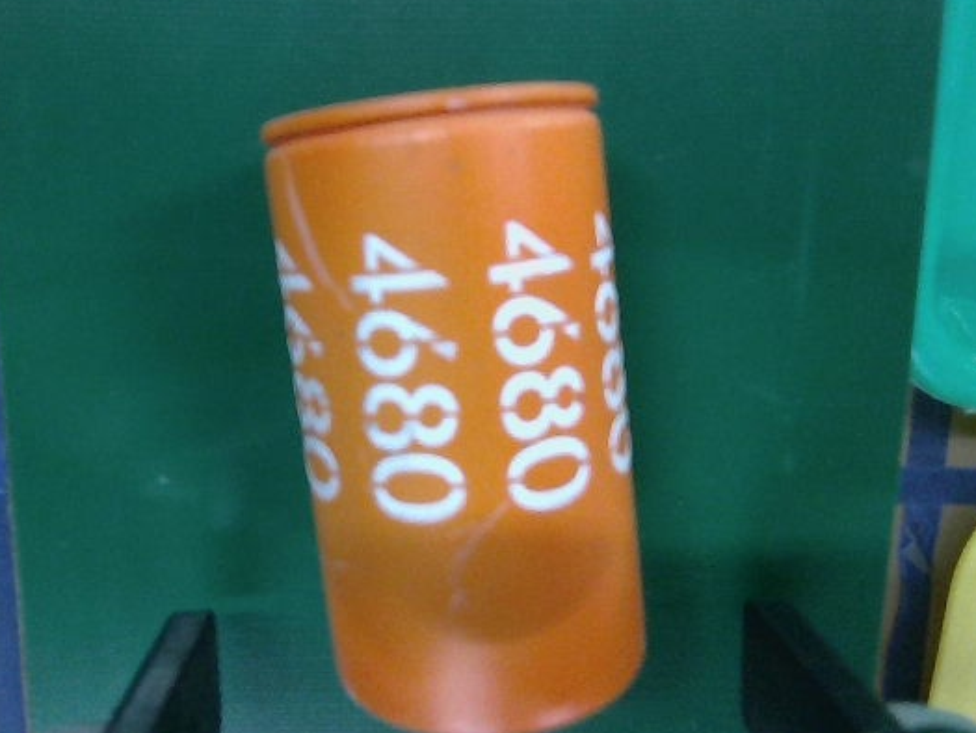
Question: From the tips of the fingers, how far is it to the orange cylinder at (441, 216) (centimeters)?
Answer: 9.0 centimeters

